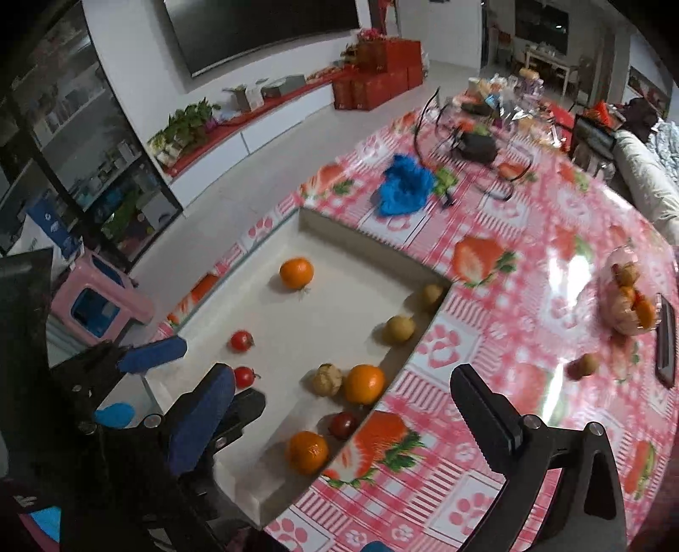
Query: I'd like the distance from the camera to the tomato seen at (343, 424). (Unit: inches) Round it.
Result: The tomato seen at (343, 424) sits about 8 in away.
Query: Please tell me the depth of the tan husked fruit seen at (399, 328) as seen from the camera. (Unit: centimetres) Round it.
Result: Somewhere near 23 cm.
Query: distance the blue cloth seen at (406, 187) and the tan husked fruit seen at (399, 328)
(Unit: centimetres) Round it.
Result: 22 cm or so.
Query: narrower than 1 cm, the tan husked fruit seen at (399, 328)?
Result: No
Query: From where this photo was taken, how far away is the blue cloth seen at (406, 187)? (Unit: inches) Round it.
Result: Looks like 14 in.
